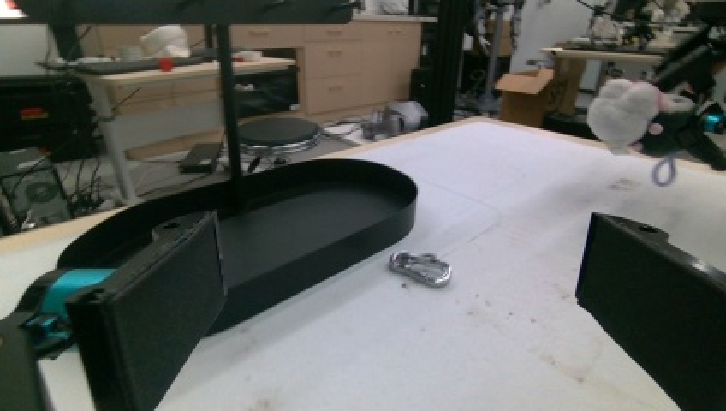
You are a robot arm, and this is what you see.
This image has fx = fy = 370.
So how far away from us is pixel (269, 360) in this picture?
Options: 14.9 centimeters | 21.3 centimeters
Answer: 21.3 centimeters
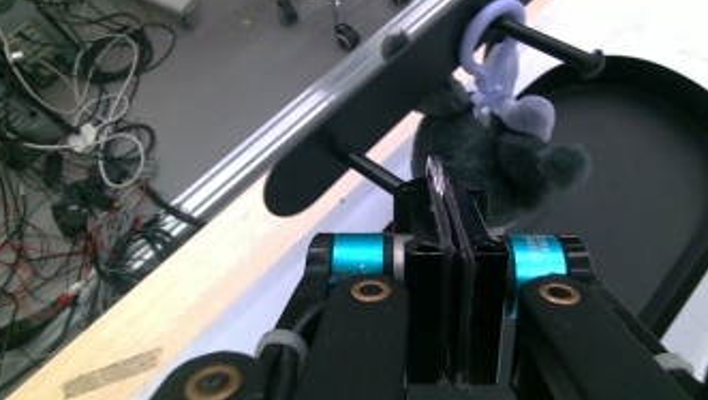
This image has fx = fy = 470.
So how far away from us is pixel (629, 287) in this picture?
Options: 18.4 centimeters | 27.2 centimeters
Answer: 27.2 centimeters
